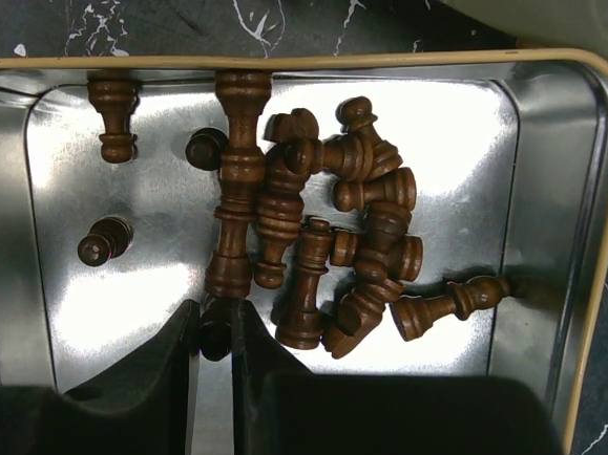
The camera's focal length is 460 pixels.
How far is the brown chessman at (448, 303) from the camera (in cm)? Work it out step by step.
True span ≈ 4.4 cm
Endpoints: (396, 323), (506, 281)
Apparent span = sqrt((506 - 396)^2 + (323 - 281)^2) = 118 px
Depth = focal length * true span / apparent span = 460 * 4.4 / 118 = 17.2 cm
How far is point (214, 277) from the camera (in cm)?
16.1
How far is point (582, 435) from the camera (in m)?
0.197
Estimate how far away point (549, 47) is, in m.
0.119
